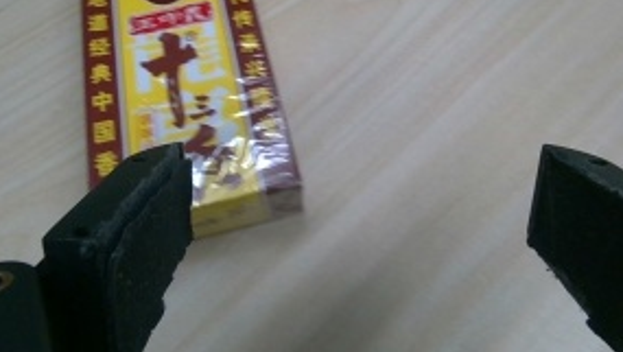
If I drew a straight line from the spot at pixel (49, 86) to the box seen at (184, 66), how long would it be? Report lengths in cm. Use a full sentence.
In the real scene, the spot at pixel (49, 86) and the box seen at (184, 66) are separated by 6.4 cm, point to point.
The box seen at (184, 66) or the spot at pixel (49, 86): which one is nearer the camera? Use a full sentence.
Out of the box seen at (184, 66) and the spot at pixel (49, 86), closest to the camera is the box seen at (184, 66).
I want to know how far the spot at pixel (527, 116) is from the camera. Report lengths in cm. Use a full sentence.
The distance from the camera to the spot at pixel (527, 116) comes out to 17.0 cm.
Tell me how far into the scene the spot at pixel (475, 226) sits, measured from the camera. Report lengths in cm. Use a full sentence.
The depth of the spot at pixel (475, 226) is 15.4 cm.
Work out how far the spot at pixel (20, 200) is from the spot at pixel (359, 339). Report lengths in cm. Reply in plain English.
Straight-line distance, the spot at pixel (20, 200) to the spot at pixel (359, 339): 11.9 cm.
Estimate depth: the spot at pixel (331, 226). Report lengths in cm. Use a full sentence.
The spot at pixel (331, 226) appears at a camera distance of 15.5 cm.
